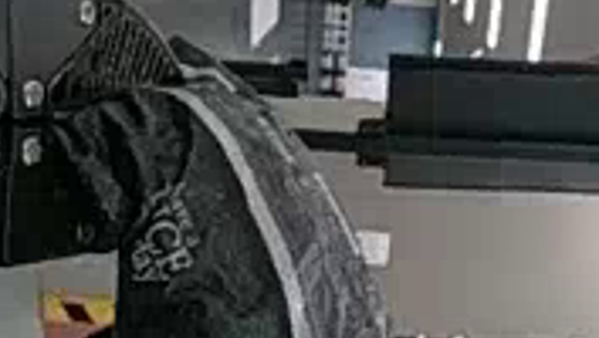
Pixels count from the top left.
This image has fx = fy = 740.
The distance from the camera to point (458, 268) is 2.5 meters.
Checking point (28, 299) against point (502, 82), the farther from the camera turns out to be point (28, 299).
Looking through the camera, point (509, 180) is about 1.7 meters away.
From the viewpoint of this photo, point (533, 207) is 2.4 meters away.
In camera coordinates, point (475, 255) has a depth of 2.4 meters.
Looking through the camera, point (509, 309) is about 2.5 meters away.
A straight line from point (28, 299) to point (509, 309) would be 1.6 meters long.
